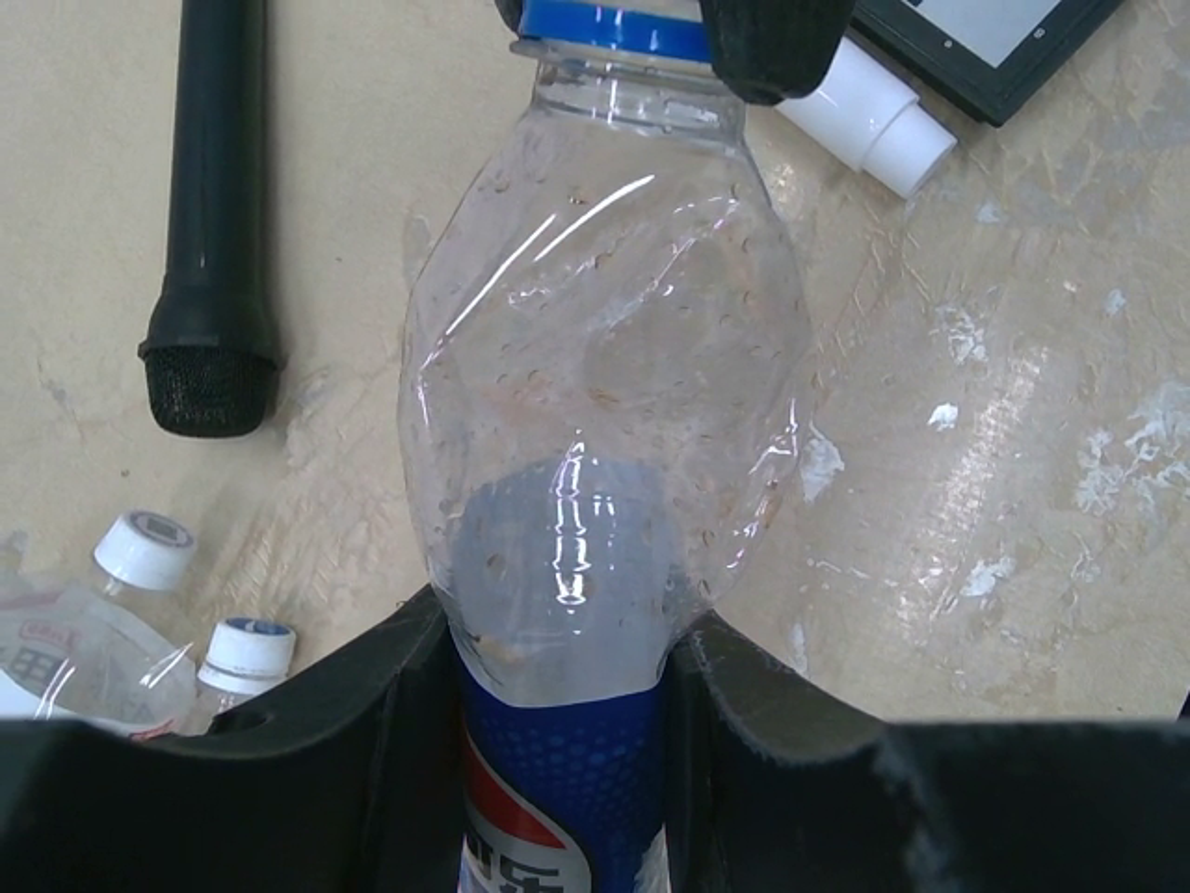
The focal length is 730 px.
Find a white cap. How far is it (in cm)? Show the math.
Position in the image: (145, 549)
Edges: (108, 531), (184, 569)
Size in pixels = √((184 − 108)² + (569 − 531)²) = 85 px
Physical size ≈ 2.9 cm
Depth = focal length × physical size / size in pixels = 730 × 2.9 / 85 = 24.9 cm
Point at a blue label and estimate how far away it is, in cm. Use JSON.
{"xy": [564, 780], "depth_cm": 9.8}
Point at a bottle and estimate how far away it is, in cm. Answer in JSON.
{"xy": [608, 339], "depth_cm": 8.5}
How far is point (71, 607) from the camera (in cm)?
29.4
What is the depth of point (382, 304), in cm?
30.8
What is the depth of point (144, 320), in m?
0.330
